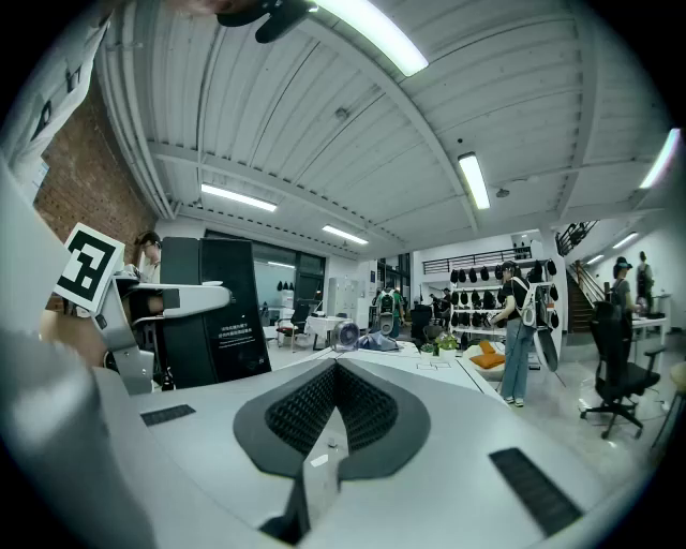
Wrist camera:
pixel column 269, row 261 z-depth (cm) ... 416
pixel column 481, row 287 z distance from camera (cm) ... 239
closer: pixel column 328, row 354 or pixel column 220, row 216 ... pixel column 328, row 354
deeper object, pixel column 337, row 308 vs pixel column 351, row 218 ... pixel column 337, row 308
camera depth of pixel column 276, row 262 (cm) ... 427
